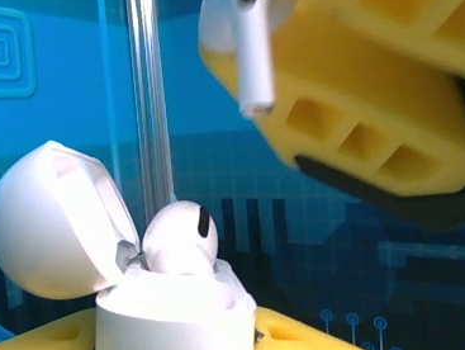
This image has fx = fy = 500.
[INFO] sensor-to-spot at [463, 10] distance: 8.5 centimeters
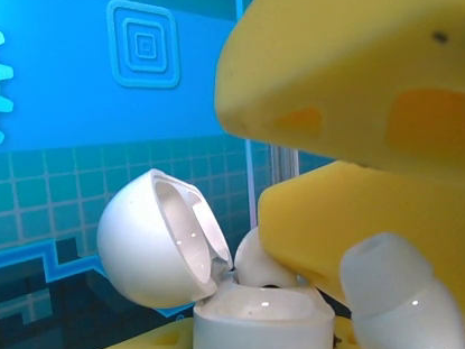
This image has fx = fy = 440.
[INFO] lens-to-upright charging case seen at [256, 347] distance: 5.4 centimeters
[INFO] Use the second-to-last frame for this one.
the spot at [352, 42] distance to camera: 10.8 centimeters
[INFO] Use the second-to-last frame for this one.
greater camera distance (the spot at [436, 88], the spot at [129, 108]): The spot at [129, 108]
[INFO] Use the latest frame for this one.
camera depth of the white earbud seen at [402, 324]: 5.9 centimeters
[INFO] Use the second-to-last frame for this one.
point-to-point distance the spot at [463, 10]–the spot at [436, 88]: 2.6 centimeters
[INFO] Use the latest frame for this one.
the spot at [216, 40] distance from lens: 72.1 centimeters
